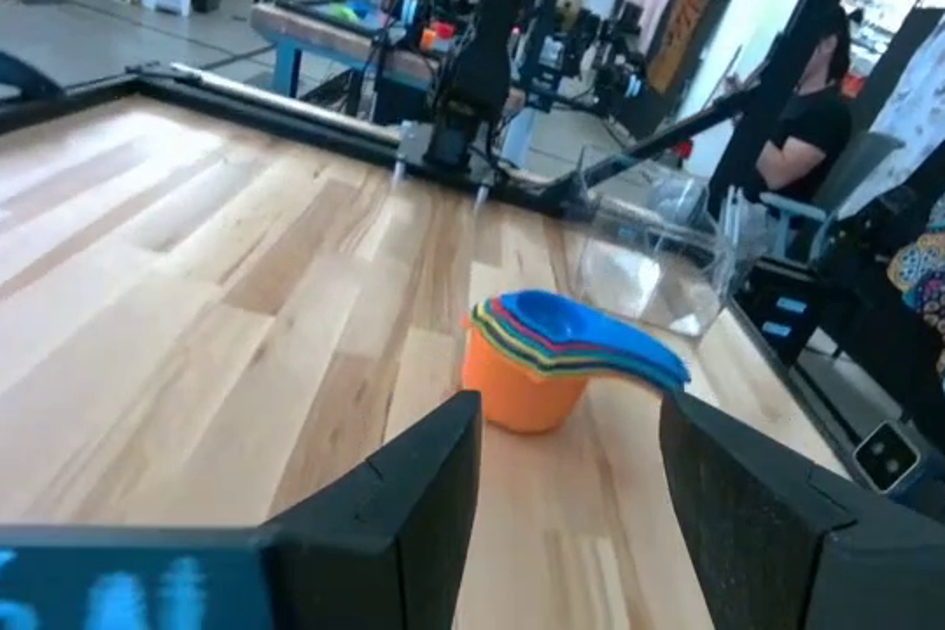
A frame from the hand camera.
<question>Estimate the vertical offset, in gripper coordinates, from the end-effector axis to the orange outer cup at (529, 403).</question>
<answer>down by 0.113 m</answer>
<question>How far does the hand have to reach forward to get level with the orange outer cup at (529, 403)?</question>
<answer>0.215 m</answer>
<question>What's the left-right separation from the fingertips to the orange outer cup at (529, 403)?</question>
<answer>left by 0.009 m</answer>
